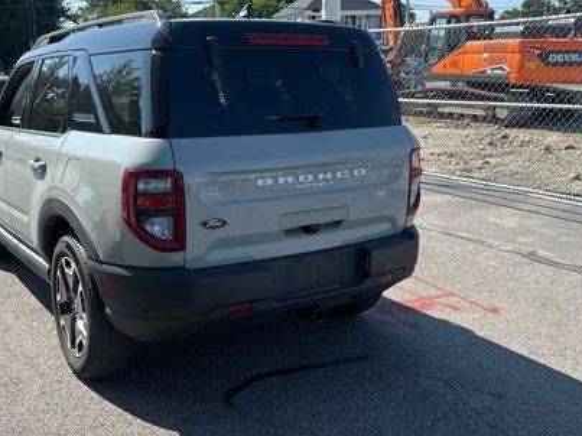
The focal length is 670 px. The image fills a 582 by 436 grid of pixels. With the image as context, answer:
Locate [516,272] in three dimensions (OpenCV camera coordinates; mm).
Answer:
(1973, 477, 6041)

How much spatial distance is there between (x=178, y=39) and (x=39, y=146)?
1.41 metres

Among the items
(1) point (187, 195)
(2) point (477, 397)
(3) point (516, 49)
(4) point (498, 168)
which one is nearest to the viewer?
(1) point (187, 195)

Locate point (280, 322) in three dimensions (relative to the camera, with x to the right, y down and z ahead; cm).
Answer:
(-7, 75, 482)

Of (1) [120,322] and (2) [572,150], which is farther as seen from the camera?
(2) [572,150]

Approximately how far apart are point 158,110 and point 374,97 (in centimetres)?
141

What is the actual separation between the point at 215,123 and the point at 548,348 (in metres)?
2.67

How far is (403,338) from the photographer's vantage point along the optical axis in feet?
15.1

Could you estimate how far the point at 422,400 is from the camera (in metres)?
3.76

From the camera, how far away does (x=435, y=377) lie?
4.04 meters

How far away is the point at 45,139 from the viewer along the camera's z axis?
13.7 ft

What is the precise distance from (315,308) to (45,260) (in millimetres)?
1837

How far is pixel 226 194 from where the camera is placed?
3.30m

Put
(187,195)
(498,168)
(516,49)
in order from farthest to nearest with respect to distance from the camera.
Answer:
(516,49) → (498,168) → (187,195)

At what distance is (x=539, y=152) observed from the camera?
13.1m

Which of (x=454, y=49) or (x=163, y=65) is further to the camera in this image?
(x=454, y=49)

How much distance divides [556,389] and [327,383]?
1302 mm

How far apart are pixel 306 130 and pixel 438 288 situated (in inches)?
98.1

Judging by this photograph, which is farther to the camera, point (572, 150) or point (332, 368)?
point (572, 150)

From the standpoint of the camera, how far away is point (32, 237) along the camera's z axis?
445 centimetres

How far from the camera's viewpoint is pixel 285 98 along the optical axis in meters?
3.66

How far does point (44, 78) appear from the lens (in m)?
4.57

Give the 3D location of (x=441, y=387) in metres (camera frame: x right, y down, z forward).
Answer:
(0.86, 0.98, 3.91)
